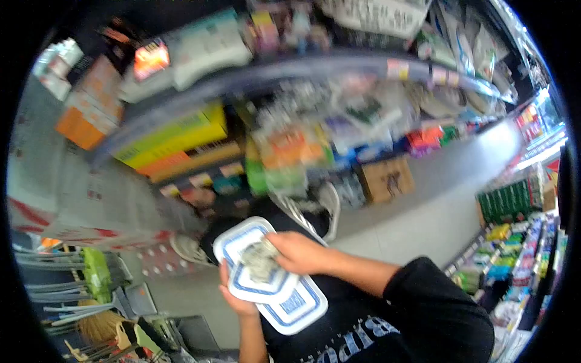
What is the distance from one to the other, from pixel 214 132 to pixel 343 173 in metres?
0.679

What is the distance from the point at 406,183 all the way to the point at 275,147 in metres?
0.850

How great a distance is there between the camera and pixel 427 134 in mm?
886

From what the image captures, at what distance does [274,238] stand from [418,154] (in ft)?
3.669

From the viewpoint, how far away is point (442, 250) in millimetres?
1253

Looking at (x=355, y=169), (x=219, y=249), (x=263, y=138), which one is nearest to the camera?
(x=219, y=249)

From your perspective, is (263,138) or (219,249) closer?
(219,249)

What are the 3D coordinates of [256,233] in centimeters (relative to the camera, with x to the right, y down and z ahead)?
(-7.9, 10.8, 42.1)

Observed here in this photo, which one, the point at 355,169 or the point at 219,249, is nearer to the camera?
the point at 219,249

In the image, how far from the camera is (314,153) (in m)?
0.507

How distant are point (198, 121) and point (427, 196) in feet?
4.648

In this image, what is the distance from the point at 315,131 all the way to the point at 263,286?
43.9 cm

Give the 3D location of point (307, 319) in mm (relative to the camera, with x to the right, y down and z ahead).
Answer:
(45, 333, 380)

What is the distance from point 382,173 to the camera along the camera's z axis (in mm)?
915

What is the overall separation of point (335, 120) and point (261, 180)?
0.917ft

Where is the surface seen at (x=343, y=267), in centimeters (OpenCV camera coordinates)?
(10.3, 15.5, 32.5)

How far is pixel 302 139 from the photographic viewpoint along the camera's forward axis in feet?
1.575

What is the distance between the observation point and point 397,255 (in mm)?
1122

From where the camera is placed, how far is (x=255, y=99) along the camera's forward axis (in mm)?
387

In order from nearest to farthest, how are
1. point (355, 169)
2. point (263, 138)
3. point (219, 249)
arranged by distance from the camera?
point (219, 249) → point (263, 138) → point (355, 169)

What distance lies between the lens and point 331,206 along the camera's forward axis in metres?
0.822

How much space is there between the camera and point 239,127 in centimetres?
49.7
